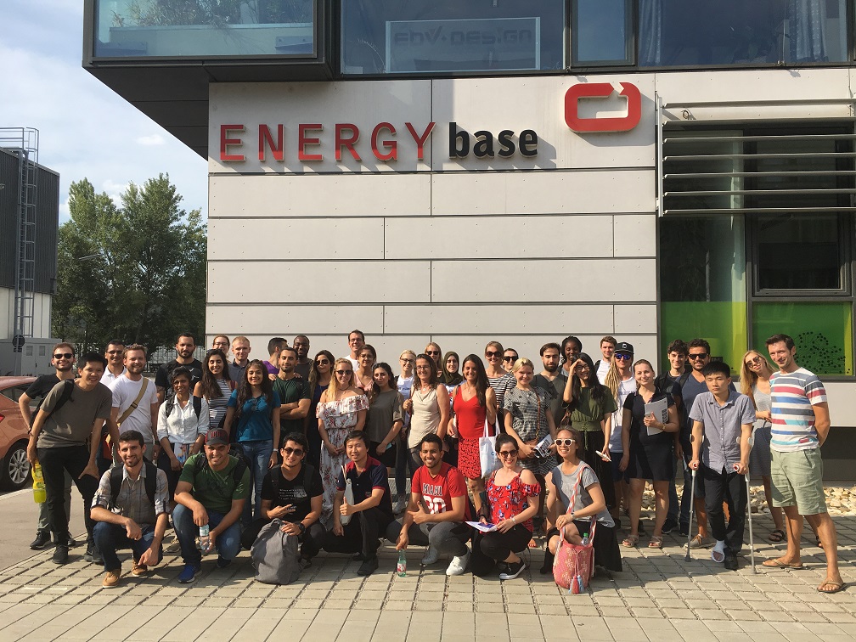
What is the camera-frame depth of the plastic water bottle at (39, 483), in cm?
679.7
